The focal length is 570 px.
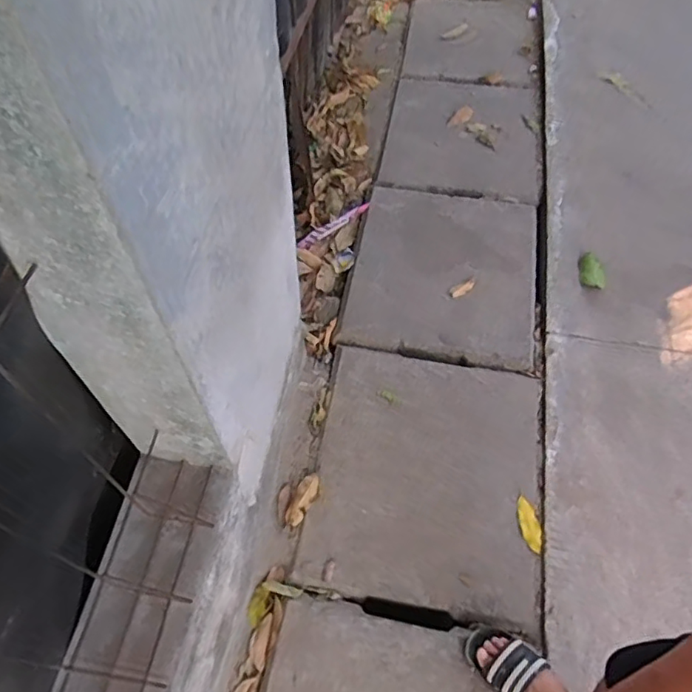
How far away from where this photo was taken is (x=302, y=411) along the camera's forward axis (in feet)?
4.582

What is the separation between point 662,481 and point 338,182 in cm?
125.9

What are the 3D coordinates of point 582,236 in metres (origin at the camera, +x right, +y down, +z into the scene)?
(0.680, -0.316, 1.652)

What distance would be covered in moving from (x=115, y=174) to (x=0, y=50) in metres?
0.106

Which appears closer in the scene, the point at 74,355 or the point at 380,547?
the point at 74,355

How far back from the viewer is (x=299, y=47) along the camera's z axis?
1814 mm

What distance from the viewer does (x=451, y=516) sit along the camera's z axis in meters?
1.259

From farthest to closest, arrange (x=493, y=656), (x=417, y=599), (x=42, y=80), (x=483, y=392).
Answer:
1. (x=483, y=392)
2. (x=417, y=599)
3. (x=493, y=656)
4. (x=42, y=80)

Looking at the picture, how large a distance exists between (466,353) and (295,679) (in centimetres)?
83.4

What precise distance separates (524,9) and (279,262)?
203.4 centimetres

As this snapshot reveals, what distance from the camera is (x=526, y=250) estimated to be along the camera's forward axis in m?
1.684

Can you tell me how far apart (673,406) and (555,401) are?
284 mm

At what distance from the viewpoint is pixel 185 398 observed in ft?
2.217

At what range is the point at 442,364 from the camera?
1.457 metres

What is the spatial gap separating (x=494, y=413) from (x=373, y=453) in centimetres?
31.3

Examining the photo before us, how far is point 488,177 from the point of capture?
1839 millimetres

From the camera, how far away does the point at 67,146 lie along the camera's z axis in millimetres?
368

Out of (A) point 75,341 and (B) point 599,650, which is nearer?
(A) point 75,341

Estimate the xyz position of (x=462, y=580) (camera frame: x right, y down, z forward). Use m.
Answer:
(0.243, 0.489, 1.197)

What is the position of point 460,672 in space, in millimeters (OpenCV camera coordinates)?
(221, 627, 1103)

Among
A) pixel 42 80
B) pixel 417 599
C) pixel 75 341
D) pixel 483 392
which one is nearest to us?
pixel 42 80

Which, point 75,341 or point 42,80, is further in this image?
point 75,341

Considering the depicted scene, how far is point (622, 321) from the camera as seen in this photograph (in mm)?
1514
